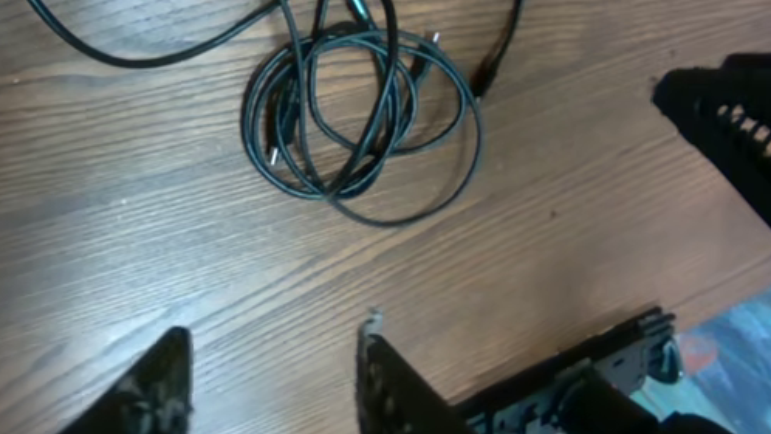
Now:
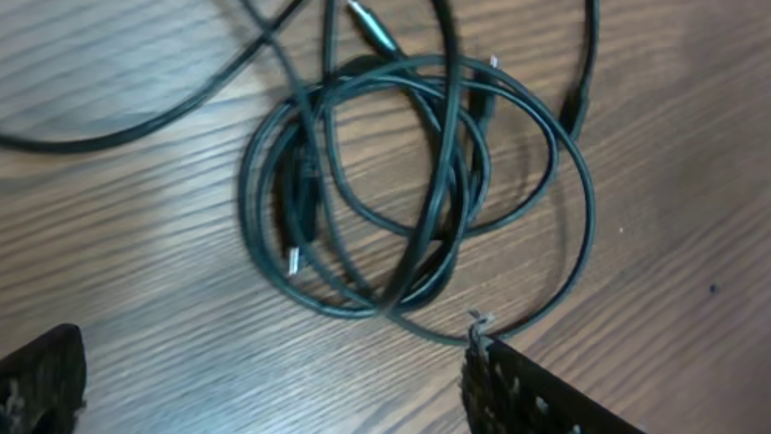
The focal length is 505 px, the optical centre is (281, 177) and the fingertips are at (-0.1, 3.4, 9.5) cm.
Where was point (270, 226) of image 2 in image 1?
[260, 130]
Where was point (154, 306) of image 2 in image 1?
[177, 172]
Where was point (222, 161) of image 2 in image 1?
[235, 82]
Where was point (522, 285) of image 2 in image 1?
[423, 193]
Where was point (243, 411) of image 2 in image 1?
[225, 247]
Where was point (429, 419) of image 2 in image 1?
[344, 269]
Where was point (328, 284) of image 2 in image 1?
[294, 174]
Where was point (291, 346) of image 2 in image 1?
[262, 211]
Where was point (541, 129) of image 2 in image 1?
[458, 89]
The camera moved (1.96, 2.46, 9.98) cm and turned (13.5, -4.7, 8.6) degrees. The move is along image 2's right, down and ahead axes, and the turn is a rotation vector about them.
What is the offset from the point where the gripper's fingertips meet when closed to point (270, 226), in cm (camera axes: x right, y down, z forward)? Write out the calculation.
Match in image 1: (260, 130)
Lens distortion: small
Without the rotation = (260, 130) rotated by (-13.5, 4.7, -8.6) degrees = (304, 250)
Parallax in x = 304 − 270 = 34 px
Pixels from centre = 304 − 281 = 23 px
Depth = (focal length × move right − pixels from centre × move ahead) ÷ parallax = (505 × 1.96 − 23 × 9.98) ÷ 34 = (989.8 − 229.54) ÷ 34 = 760.26 ÷ 34 = 22.4 cm
Right of the camera = (x − centre x) × depth ÷ focal length = (270 − 281) × 22.4 ÷ 505 = -0.5 cm
Down from the camera = (y − centre y) × depth ÷ focal length = (226 − 177) × 22.4 ÷ 505 = 2.2 cm
From the fingertips = (right, down, depth) − fingertips = (-0.5, 2.2, 22.4) − (-0.1, 3.4, 9.5) = (-0.4, -1.2, 12.9) cm
If I closed now, would that point be between the fingertips? no
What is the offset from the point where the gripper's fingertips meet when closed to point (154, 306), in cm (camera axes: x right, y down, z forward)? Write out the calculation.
Match in image 1: (177, 172)
Lens distortion: small
Without the rotation = (177, 172) rotated by (-13.5, 4.7, -8.6) degrees = (227, 305)
Parallax in x = 227 − 154 = 73 px
Pixels from centre = 227 − 281 = -54 px
Depth = (focal length × move right − pixels from centre × move ahead) ÷ parallax = (505 × 1.96 − (-54) × 9.98) ÷ 73 = (989.8 − (-538.92)) ÷ 73 = 1528.72 ÷ 73 = 20.9 cm
Right of the camera = (x − centre x) × depth ÷ focal length = (154 − 281) × 20.9 ÷ 505 = -5.3 cm
Down from the camera = (y − centre y) × depth ÷ focal length = (306 − 177) × 20.9 ÷ 505 = 5.3 cm
From the fingertips = (right, down, depth) − fingertips = (-5.3, 5.3, 20.9) − (-0.1, 3.4, 9.5) = (-5.2, 1.9, 11.4) cm
If I closed now, would that point be between the fingertips? no
